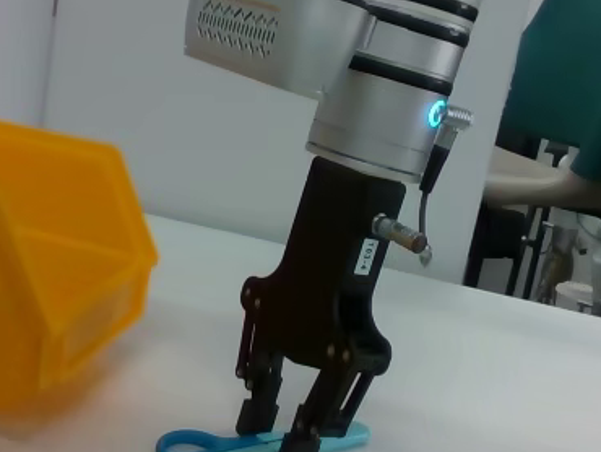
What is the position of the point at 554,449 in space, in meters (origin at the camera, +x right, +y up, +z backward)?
(0.139, -0.123, -0.569)

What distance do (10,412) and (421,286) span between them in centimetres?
40.9

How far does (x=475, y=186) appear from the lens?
33.03 inches

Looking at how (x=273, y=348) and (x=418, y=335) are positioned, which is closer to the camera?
(x=273, y=348)

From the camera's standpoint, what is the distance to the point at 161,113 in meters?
0.87

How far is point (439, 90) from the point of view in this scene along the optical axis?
16.72 inches

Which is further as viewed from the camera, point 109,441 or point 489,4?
point 489,4

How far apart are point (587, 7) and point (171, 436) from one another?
1.35m

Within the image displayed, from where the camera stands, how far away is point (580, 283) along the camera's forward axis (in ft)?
7.35

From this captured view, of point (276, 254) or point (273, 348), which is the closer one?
point (273, 348)

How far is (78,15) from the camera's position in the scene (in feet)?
2.81

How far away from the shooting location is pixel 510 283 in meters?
2.49

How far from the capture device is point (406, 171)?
0.43 meters

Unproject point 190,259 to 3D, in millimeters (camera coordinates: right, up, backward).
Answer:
(-86, -26, -777)

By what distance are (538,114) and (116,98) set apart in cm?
99.3

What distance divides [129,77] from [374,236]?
485 millimetres

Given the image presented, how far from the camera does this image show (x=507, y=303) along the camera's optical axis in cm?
81.2

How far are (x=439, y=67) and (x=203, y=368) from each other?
250mm

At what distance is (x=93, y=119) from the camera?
34.67 inches

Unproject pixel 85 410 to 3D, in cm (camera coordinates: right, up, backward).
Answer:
(-11.1, -9.6, -50.7)

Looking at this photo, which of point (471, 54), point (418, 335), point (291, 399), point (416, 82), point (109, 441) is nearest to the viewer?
point (416, 82)

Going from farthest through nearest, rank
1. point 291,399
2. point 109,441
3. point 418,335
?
point 418,335
point 291,399
point 109,441

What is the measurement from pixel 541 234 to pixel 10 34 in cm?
189.7
